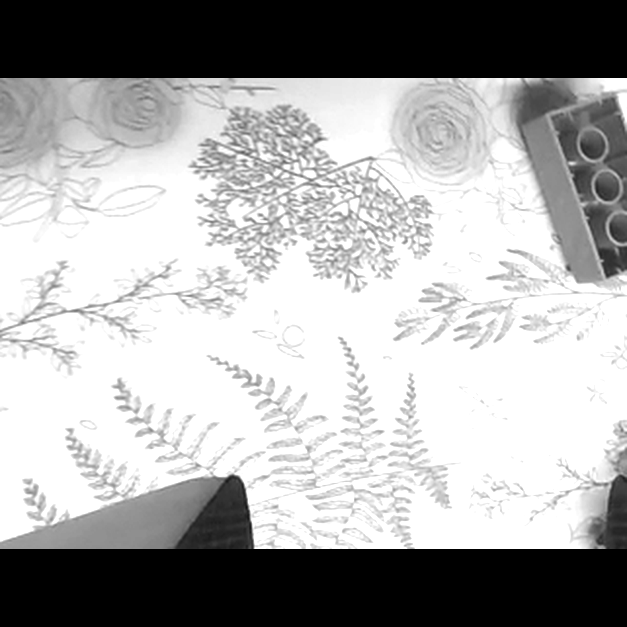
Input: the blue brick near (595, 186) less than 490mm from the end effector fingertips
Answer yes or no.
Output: Yes.
